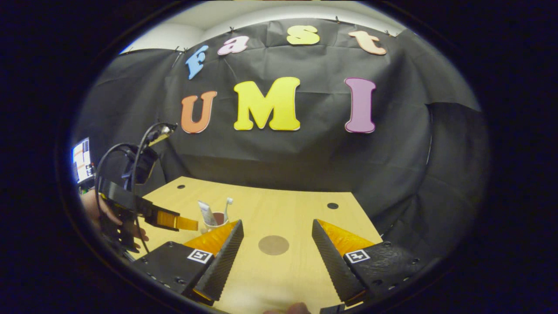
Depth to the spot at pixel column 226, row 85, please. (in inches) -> 25.8 inches.
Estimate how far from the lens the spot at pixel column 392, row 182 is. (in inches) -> 21.9 inches.
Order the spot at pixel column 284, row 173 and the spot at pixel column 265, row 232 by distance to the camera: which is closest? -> The spot at pixel column 265, row 232.
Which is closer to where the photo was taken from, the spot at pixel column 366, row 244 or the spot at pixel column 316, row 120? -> The spot at pixel column 366, row 244.
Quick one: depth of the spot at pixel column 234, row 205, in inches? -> 21.6 inches.
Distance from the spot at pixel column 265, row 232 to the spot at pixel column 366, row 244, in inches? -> 15.5 inches.
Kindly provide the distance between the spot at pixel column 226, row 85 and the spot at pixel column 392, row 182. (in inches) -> 43.6 inches.
